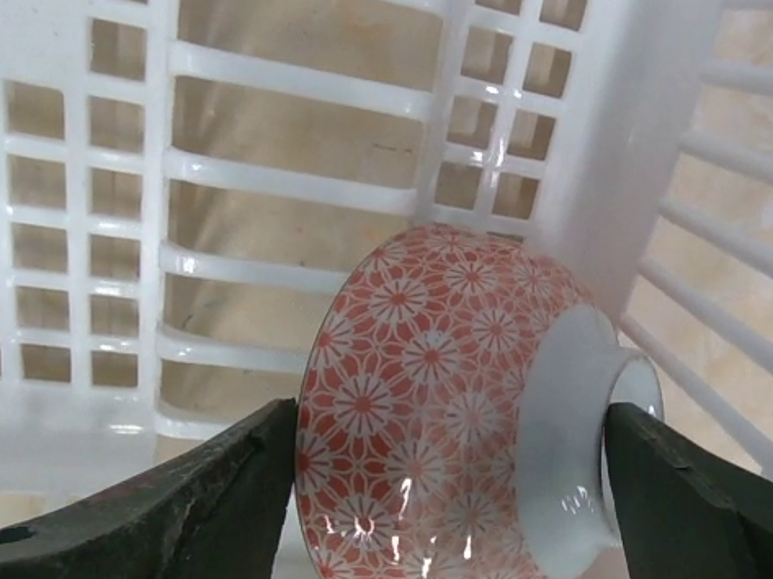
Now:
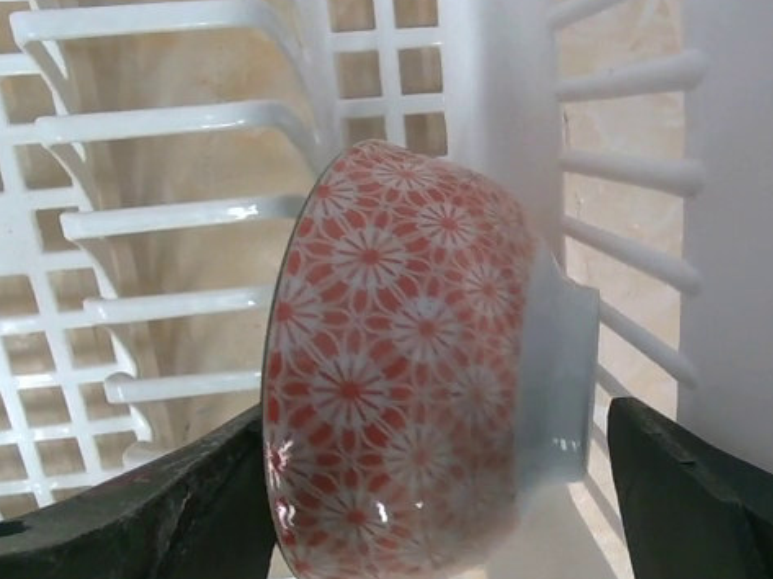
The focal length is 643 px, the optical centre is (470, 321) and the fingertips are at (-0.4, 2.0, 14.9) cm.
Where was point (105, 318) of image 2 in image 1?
[142, 171]
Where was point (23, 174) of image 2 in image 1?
out of view
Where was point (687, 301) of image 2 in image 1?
out of view
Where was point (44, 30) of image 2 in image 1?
out of view
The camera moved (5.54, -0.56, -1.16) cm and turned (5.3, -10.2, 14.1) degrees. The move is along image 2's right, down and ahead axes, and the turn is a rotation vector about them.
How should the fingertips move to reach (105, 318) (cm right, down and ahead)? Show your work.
Match in image 1: (142, 171)
Lens distortion: small
Without the rotation = (142, 171) rotated by (-5.3, 10.2, -14.1) degrees = (261, 304)
Disparity in x = 261 − 105 = 156 px
Pixels from centre = 261 − 470 = -209 px
Depth = (focal length × move right − pixels from centre × move ahead) ÷ disparity = (643 × 5.54 − (-209) × (-1.16)) ÷ 156 = (3562.22 − 242.44) ÷ 156 = 3319.78 ÷ 156 = 21.3 cm
Right of the camera = (x − centre x) × depth ÷ focal length = (105 − 470) × 21.3 ÷ 643 = -12.1 cm
Down from the camera = (y − centre y) × depth ÷ focal length = (318 − 321) × 21.3 ÷ 643 = -0.1 cm
From the fingertips = (right, down, depth) − fingertips = (-12.1, -0.1, 21.3) − (-0.4, 2.0, 14.9) = (-11.7, -2.1, 6.4) cm
Between the fingers? no
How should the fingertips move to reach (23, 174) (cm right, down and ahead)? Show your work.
Match in image 1: out of view, so can't triangulate
Estimated depth ≈ 19.8 cm
Right of the camera ≈ -14.0 cm
Down from the camera ≈ -4.6 cm
From the fingertips = (right, down, depth) − fingertips = (-14.0, -4.6, 19.8) − (-0.4, 2.0, 14.9) = (-13.6, -6.6, 4.9) cm
Between the fingers? no
